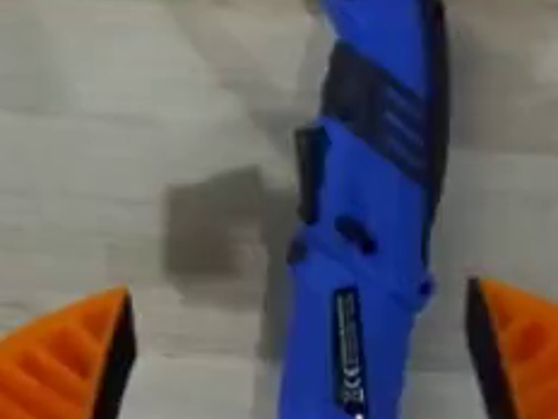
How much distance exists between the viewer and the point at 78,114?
1.111 ft

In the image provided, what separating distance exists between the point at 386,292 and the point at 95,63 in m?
0.139

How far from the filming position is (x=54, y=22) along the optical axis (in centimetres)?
33.4

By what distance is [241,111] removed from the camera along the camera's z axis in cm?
33.9

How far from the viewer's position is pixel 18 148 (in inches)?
13.38

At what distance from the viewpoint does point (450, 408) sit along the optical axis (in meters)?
0.358

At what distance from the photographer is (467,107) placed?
340 mm

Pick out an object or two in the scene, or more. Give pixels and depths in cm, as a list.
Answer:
- blue screwdriver (354, 294): 30.6 cm

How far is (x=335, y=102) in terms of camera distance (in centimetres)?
30.8

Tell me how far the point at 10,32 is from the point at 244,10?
0.088 m

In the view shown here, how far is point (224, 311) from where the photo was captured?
35.0 centimetres

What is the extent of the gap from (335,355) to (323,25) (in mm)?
124

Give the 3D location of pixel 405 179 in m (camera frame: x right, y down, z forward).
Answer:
(0.044, -0.010, 0.305)

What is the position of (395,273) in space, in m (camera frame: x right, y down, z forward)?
(0.041, 0.023, 0.308)

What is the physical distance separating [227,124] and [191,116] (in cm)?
1.4

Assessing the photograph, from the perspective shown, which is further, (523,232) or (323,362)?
(523,232)

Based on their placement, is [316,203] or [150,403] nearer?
[316,203]

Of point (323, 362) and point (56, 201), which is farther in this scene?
point (56, 201)
